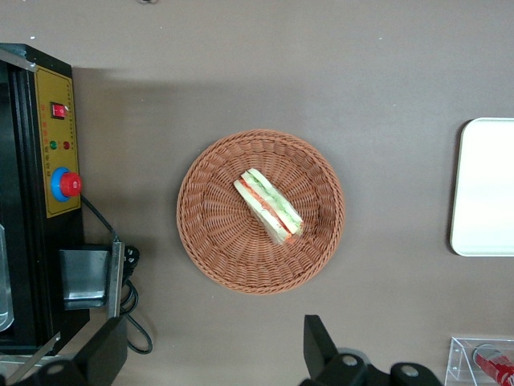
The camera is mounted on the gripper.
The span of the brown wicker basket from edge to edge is 28.9 centimeters.
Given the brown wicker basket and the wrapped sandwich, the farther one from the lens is the brown wicker basket.
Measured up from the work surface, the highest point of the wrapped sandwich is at 11.7 centimeters.
